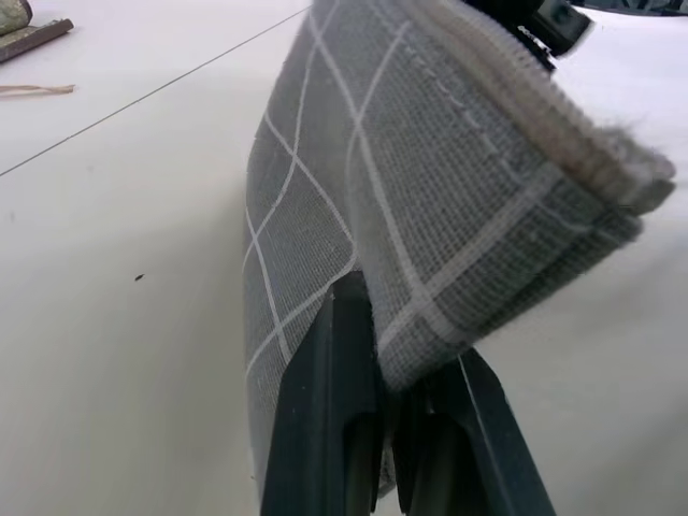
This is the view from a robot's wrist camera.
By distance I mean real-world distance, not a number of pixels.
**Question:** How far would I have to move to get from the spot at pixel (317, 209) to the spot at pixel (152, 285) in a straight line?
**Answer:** about 12.7 centimeters

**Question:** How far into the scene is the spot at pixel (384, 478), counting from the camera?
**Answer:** about 7.5 centimeters

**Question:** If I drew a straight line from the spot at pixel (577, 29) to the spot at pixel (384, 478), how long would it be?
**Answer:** about 20.7 centimeters

